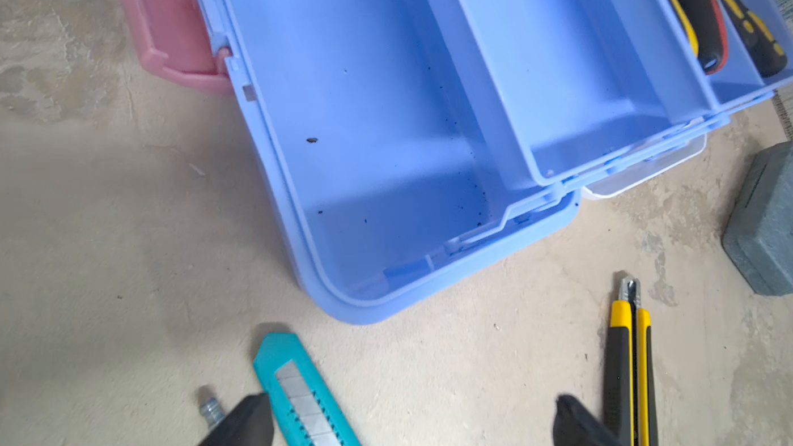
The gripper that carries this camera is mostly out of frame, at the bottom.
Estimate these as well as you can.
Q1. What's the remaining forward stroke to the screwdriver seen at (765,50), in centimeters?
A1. 17.0

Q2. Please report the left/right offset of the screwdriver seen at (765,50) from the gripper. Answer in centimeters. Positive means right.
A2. +21.1

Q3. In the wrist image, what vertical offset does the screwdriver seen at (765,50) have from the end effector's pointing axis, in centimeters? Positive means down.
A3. -6.2

